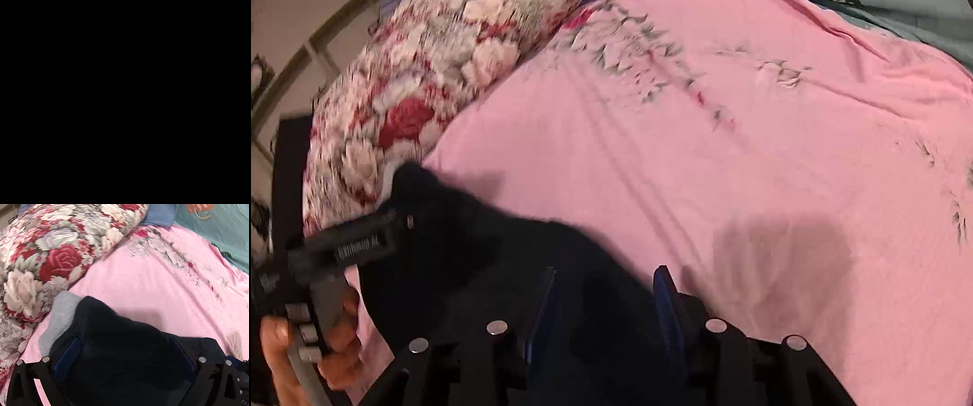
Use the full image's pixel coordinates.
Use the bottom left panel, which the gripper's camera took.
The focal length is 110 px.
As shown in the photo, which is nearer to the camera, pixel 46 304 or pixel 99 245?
pixel 46 304

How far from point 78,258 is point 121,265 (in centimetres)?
9.9

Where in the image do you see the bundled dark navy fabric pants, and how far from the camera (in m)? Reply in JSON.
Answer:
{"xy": [116, 349], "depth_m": 0.108}

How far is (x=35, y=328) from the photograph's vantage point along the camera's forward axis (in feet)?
0.47

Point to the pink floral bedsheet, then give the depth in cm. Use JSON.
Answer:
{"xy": [159, 293], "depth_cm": 20.4}

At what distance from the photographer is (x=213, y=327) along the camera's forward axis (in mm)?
170

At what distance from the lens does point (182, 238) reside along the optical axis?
33.4 cm

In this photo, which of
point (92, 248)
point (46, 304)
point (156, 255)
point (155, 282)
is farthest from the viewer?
point (156, 255)

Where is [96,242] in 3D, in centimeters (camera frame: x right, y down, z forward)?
(-5.7, -12.6, 18.7)

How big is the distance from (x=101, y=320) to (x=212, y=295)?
274 millimetres

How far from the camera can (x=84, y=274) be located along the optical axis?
0.21 meters

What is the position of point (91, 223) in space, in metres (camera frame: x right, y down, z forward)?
(-0.068, -0.171, 0.171)

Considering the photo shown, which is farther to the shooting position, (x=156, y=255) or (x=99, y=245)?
(x=156, y=255)

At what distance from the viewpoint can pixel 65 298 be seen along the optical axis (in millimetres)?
121

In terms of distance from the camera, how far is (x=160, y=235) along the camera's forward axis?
12.32 inches

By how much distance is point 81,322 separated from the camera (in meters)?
0.11

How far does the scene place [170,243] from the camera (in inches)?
11.42

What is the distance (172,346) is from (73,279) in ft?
0.63

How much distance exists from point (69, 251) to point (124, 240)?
0.21 meters
